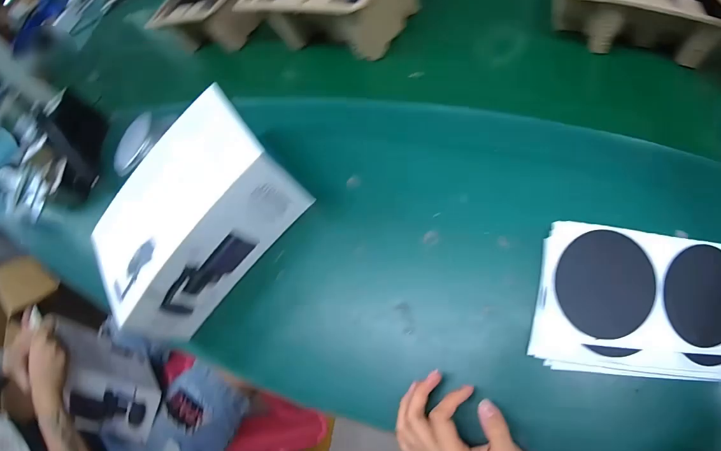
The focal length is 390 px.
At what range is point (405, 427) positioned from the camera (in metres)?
0.296

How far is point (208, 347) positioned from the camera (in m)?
0.448

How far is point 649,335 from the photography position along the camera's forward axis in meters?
0.249

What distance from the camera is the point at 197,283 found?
1.252 feet

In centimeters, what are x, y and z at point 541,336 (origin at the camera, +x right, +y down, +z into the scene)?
(14.8, 9.3, 29.1)

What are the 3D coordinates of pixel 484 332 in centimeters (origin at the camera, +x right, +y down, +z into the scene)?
(11.2, 9.9, 33.6)

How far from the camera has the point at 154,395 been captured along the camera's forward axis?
1.958 ft

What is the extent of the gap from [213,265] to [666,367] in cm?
44.1

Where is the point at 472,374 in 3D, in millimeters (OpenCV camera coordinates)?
(98, 137, 328)

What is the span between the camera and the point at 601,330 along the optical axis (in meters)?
0.263

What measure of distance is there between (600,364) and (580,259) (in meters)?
0.092

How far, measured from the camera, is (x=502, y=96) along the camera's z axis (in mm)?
420

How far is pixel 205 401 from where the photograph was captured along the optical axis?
0.614 m

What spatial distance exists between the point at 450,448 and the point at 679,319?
0.739ft

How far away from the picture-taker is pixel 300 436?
1.001 meters
